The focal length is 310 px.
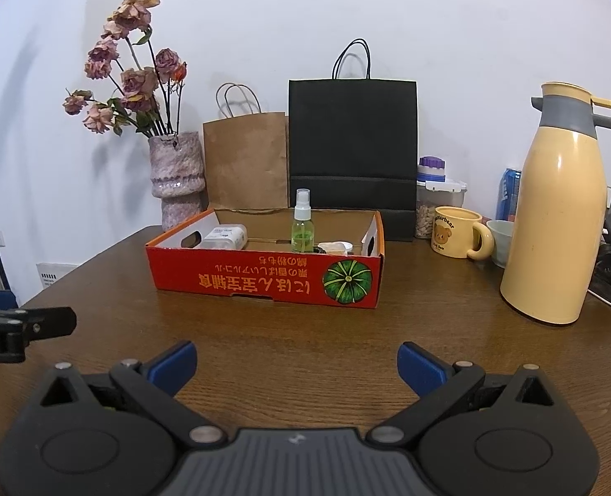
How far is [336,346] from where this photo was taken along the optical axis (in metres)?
0.305

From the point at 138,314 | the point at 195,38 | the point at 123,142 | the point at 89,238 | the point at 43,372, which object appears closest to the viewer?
the point at 43,372

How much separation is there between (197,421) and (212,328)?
0.298 metres

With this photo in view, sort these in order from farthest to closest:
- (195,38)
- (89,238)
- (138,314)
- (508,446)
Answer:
(89,238) → (195,38) → (138,314) → (508,446)

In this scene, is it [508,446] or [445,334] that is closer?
[508,446]

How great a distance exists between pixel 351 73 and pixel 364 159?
0.232 metres

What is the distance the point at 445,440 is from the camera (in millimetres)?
48

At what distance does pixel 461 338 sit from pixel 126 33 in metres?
0.828

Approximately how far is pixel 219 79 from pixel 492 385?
0.791m

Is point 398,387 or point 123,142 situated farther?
point 123,142

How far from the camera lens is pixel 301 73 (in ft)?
2.075

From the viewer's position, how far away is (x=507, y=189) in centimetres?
60.2

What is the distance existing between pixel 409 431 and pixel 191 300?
1.276ft

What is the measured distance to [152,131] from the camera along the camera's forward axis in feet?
2.079

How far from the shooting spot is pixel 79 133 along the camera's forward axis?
0.758 metres

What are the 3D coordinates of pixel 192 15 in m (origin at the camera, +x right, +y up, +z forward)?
(-0.288, 0.621, 0.601)

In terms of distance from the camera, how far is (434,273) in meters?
0.465

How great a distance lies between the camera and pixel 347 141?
1.867 feet

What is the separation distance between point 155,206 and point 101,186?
0.232 meters

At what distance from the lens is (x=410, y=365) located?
0.368 ft

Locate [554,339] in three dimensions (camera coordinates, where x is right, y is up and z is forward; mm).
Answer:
(310, -105, 277)

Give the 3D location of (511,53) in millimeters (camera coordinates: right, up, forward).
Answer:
(504, 490, 515)

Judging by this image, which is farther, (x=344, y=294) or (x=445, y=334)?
(x=344, y=294)
